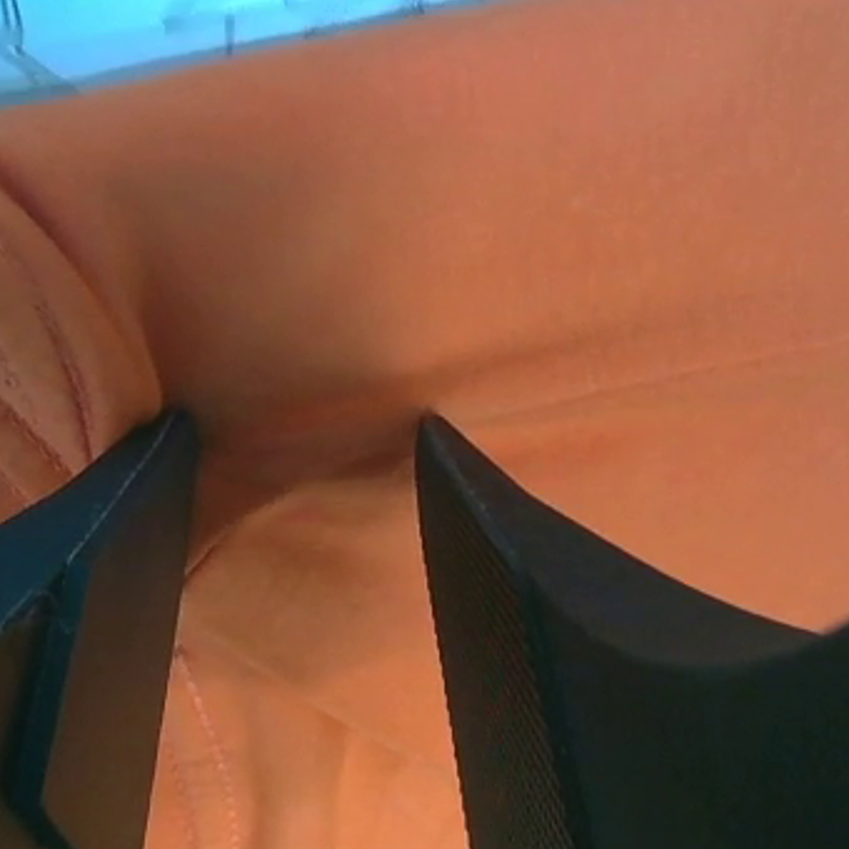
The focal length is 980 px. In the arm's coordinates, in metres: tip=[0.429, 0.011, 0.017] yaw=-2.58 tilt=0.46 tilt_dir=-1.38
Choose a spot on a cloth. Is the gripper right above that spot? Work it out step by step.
Cloth: pixel (737, 240)
Going straight down, the gripper lands at: (296, 432)
Offset right in the picture ≈ 0.069 m
Offset up in the picture ≈ 0.027 m
Picture right, in the arm's axes = (cos(yaw), sin(yaw)) = (cos(-2.58), sin(-2.58)) = (-0.846, -0.533)
Picture up, in the arm's axes = (-sin(yaw), cos(yaw)) = (0.533, -0.846)
Move = offset right × picture right + offset up × picture up = 0.069 × (-0.846, -0.533) + 0.027 × (0.533, -0.846) = (-0.044, -0.060) m
Target = tip + move = (0.429, 0.011) + (-0.044, -0.060) = (0.385, -0.049) m
Distance to move = √((-0.044)² + (-0.060)²) = 0.074 m
Lined up (within 0.02 m)? 0.074 ≥ 0.02, so no
